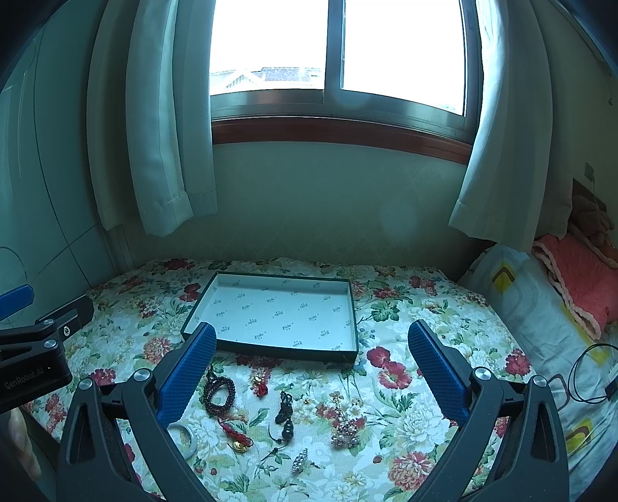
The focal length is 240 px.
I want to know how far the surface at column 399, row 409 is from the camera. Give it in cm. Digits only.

31

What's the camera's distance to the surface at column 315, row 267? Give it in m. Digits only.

0.66

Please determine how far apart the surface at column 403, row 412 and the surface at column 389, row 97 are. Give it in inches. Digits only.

33

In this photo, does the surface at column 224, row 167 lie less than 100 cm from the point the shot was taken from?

Yes.

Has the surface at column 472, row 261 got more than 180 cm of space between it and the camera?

No.

